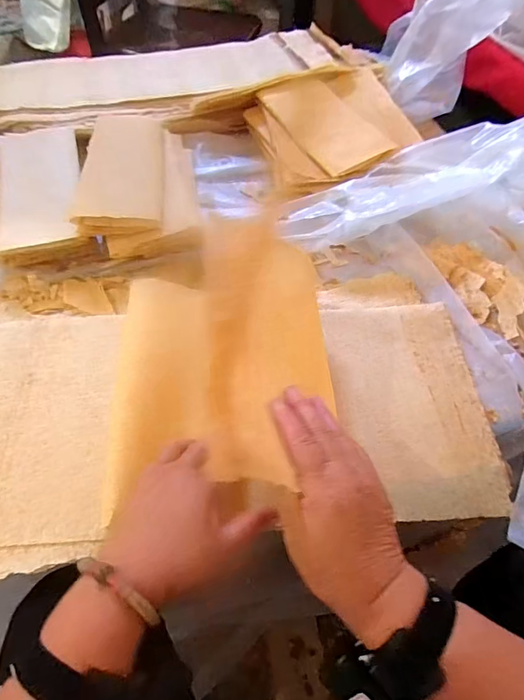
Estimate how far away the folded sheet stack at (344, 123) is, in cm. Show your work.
Edge pixels: (264, 156), (388, 92)
Physical span ≈ 23.4 cm
Span in pixels = √((388 − 264)² + (156 − 92)²) = 140 px
Focal length ≈ 440 px
Depth = focal length × physical span / span in pixels = 440 × 23.4 / 140 = 73.5 cm
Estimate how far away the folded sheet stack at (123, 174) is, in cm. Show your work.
Edge pixels: (118, 115), (118, 233)
Physical span ≈ 17.4 cm
Span in pixels = 233 − 115 = 118 px
Depth = focal length × physical span / span in pixels = 440 × 17.4 / 118 = 64.9 cm
